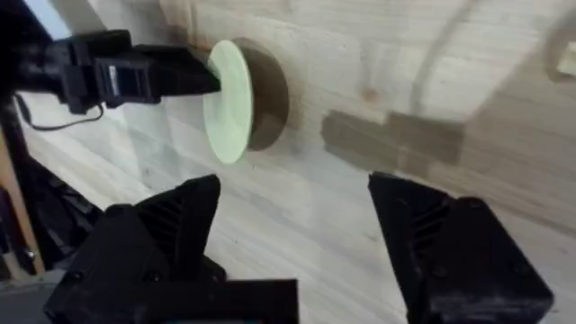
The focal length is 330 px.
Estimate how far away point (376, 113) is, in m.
0.26
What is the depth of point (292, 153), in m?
0.32
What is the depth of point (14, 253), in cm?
141.1
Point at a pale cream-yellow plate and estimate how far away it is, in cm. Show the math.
Pixel: (229, 104)
Edge pixels: (228, 40), (228, 163)
Span in the image = 163 - 40 = 123 px
Real span: about 11.4 cm
Distance from the camera = focal length * real span / span in the image = 330 * 11.4 / 123 = 30.6 cm
